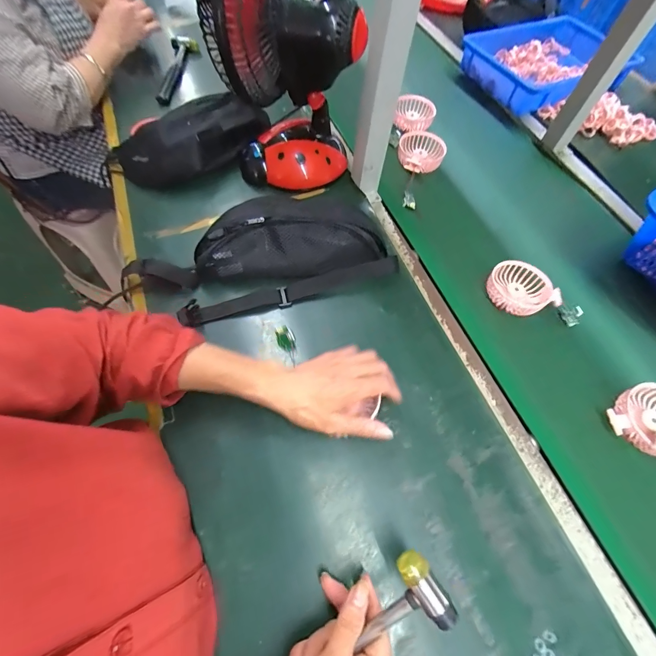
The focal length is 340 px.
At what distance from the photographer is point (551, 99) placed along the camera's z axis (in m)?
0.72

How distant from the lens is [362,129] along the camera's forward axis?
20.17 inches

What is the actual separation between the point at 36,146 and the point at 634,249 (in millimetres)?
1144

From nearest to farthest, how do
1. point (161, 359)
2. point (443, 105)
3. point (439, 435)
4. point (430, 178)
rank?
point (161, 359) → point (439, 435) → point (430, 178) → point (443, 105)

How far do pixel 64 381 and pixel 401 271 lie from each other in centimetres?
42.5

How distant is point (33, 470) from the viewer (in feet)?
0.72

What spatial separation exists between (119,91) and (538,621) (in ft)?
4.09

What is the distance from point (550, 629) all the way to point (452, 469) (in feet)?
0.54

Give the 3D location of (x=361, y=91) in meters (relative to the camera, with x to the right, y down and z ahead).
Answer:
(0.050, -0.348, 0.496)

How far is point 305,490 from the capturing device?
38.9 centimetres

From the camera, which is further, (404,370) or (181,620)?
(404,370)

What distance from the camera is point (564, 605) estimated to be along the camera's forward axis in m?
0.34

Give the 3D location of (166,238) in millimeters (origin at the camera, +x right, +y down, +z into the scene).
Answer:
(-262, -146, 546)

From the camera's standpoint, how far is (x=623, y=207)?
646mm

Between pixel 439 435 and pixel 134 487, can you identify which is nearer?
pixel 134 487

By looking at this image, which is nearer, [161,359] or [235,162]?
[161,359]

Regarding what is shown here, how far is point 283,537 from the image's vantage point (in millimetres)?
366

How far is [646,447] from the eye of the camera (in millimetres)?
413

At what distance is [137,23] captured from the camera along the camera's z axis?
706 millimetres

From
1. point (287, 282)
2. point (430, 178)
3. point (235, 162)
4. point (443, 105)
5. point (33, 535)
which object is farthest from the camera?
point (443, 105)

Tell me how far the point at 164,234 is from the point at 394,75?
0.41 meters

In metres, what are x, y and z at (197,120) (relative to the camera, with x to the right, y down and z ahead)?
(-0.222, -0.355, 0.574)

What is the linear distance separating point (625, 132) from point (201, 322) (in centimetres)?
91.0
